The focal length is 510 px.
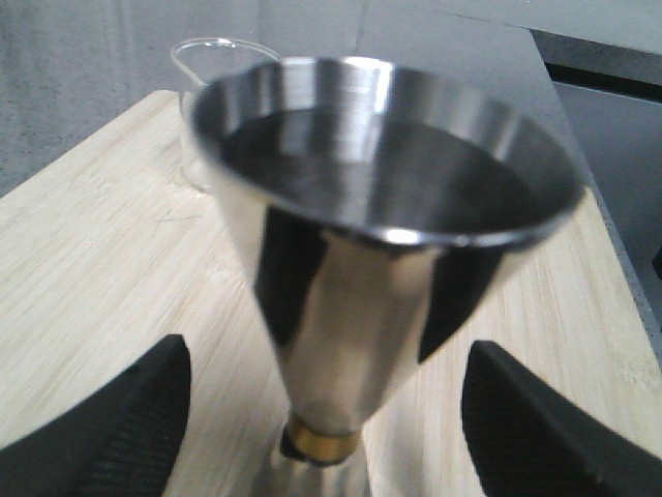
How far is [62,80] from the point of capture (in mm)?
367

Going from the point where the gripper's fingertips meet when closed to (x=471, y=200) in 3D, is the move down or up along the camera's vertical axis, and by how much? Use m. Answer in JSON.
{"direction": "up", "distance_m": 0.037}

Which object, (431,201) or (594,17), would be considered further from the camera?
(594,17)

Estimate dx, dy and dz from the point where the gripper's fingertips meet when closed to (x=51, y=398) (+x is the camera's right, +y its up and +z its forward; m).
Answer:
(-0.082, -0.017, 0.036)

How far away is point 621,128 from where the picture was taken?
2.499 feet

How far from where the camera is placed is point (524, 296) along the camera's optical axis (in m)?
0.219

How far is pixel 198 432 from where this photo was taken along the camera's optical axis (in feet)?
0.489

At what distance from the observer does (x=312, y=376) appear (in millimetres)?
75

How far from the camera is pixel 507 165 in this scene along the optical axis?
0.078 metres

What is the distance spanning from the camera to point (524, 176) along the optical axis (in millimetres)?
75

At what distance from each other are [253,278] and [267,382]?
11.2 cm

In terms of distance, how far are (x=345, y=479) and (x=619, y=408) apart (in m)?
0.122

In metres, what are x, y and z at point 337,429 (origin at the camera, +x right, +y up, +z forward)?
(0.001, -0.036, 0.091)

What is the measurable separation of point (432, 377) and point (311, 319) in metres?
0.128

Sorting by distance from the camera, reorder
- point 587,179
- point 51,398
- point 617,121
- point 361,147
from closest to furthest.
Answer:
point 361,147 → point 51,398 → point 587,179 → point 617,121

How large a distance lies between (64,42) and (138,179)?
252 millimetres

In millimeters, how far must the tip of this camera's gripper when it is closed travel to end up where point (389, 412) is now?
57

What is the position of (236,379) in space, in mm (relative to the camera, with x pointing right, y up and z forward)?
(-31, -49, 166)

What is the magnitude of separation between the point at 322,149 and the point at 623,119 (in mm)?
806

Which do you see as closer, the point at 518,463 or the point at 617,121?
the point at 518,463

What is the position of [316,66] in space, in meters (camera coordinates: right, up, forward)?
(-0.002, 0.026, 0.081)

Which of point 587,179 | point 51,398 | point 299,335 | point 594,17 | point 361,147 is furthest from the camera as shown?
point 594,17

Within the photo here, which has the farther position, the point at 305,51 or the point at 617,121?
the point at 617,121

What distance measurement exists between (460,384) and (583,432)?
0.102 metres

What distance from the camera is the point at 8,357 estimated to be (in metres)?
0.161

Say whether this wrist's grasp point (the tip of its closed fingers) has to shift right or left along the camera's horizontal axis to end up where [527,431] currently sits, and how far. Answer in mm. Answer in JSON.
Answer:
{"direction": "right", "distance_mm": 33}

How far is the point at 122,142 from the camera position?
0.899 ft
